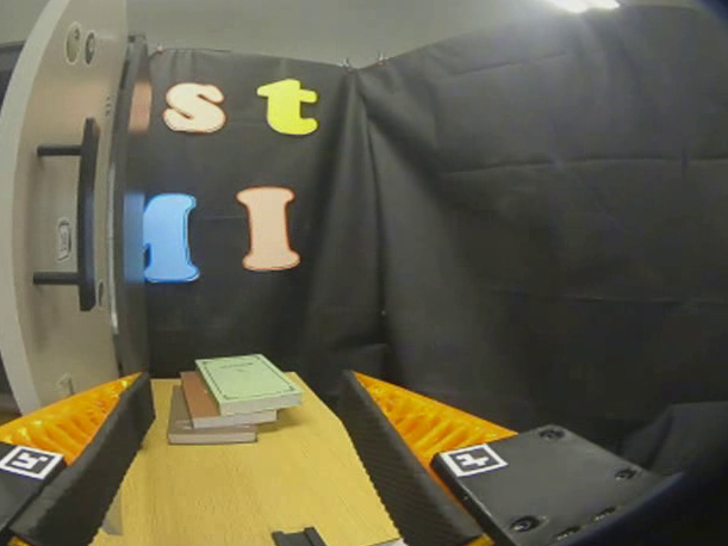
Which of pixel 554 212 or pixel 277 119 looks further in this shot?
pixel 277 119

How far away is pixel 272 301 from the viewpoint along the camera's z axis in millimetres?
1160

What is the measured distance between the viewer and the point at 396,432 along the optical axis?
0.11m

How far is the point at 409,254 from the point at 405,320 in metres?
0.22

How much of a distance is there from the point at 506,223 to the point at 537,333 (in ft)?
0.97

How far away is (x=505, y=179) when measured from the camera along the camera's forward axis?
89.7 cm

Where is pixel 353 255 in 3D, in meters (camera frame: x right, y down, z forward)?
(-0.031, -0.063, 1.232)

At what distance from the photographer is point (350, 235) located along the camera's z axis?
1.23 meters

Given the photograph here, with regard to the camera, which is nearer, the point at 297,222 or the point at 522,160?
the point at 522,160

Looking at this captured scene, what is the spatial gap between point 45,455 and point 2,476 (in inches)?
0.57

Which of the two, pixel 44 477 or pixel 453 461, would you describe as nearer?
pixel 44 477

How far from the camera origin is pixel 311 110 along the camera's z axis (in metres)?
1.20

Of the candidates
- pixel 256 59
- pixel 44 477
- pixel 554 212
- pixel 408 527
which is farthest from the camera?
pixel 256 59

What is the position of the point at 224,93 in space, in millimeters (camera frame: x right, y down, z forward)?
(-393, -648, 1059)

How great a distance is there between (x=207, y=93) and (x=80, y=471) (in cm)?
124.9

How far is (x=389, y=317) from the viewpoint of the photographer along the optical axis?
48.30 inches

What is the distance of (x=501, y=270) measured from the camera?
940mm

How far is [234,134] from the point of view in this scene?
1.07 m

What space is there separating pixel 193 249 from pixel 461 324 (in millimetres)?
786

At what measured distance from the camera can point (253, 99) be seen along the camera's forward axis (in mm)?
1107

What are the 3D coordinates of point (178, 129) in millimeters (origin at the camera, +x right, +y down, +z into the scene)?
(-513, -491, 985)

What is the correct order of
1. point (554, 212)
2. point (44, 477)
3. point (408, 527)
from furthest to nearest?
point (554, 212) > point (408, 527) > point (44, 477)

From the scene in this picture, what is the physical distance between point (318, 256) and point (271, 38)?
3.095 feet
